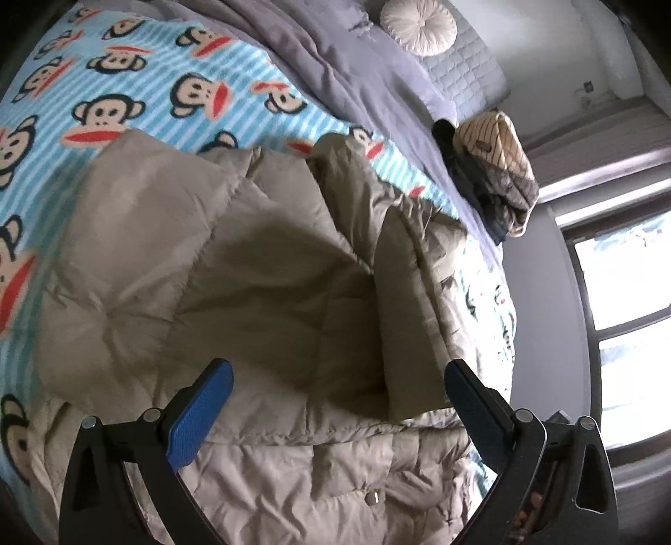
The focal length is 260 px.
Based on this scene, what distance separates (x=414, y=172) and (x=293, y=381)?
0.40m

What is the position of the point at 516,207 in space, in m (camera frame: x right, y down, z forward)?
(0.558, -0.246, 0.638)

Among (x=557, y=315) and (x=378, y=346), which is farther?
(x=557, y=315)

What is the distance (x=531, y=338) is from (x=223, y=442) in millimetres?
1324

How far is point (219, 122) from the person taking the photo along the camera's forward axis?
0.657 ft

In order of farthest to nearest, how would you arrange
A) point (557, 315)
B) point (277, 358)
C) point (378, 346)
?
point (557, 315), point (378, 346), point (277, 358)

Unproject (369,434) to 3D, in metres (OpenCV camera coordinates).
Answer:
(0.027, 0.124, 0.190)

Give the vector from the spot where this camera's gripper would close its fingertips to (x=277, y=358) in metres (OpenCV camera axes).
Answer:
(-0.037, 0.009, 0.021)

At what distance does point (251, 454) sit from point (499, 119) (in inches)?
33.32

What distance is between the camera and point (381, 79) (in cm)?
51.2

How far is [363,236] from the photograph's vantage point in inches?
9.26

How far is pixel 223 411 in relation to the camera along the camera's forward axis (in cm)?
12.7

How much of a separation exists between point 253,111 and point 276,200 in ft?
0.48

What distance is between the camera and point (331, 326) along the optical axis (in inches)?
7.16

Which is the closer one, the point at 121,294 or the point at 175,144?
the point at 121,294

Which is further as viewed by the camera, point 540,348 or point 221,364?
point 540,348

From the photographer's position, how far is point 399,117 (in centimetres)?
47.9

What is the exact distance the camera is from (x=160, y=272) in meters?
0.11

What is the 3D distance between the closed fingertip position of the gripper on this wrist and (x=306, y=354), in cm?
4.1

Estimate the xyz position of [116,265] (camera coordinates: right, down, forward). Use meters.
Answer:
(-0.113, -0.011, 0.095)

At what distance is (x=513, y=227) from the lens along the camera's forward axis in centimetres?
67.4

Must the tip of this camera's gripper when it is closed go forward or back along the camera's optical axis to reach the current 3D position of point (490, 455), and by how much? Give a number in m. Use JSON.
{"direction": "back", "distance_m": 0.070}

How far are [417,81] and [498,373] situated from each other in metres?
1.17

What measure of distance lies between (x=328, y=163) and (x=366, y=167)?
38 millimetres

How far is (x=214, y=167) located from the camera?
0.460 ft

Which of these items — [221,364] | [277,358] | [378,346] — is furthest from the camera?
[378,346]

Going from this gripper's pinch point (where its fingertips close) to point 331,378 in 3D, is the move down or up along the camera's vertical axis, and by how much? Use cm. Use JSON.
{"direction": "down", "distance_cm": 2.9}
